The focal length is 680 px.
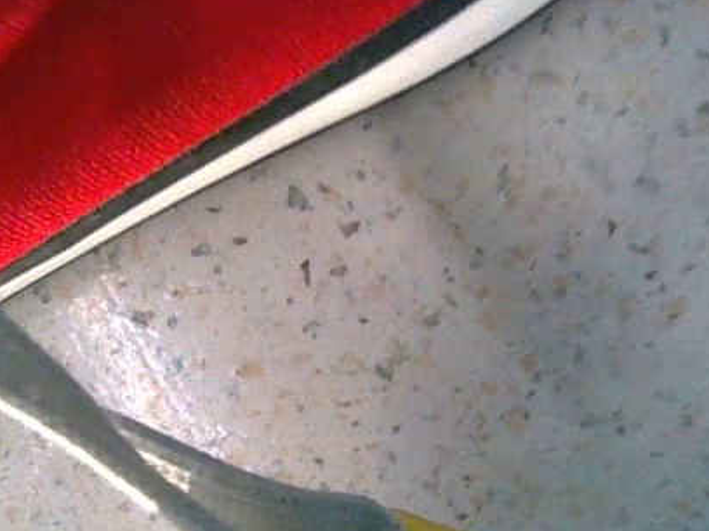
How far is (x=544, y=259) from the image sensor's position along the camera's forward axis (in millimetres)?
107

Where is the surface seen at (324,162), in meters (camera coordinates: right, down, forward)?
(-0.005, -0.016, 0.110)

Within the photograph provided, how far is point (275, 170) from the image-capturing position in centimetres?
11.1

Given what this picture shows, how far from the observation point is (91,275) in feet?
0.38

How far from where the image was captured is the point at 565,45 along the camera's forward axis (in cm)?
10.3

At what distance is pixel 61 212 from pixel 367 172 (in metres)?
0.05

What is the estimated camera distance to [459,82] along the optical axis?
105 mm

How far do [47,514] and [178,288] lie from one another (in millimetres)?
51

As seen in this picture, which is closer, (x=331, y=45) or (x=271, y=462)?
(x=331, y=45)

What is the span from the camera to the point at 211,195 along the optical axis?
11.3cm

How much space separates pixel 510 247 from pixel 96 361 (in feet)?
0.24

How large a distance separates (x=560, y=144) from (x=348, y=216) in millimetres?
35

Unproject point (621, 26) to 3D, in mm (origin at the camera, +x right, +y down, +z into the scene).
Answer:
(40, -35, 101)

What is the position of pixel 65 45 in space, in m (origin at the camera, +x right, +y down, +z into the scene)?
(-0.032, -0.024, 0.076)

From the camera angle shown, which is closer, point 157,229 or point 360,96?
point 360,96

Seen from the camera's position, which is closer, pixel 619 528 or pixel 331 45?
pixel 331 45

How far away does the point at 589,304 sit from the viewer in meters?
0.11

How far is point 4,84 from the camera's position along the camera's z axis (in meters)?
0.08

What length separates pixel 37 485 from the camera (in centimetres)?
12.3

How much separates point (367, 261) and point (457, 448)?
3.5 cm

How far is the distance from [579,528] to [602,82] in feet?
0.24
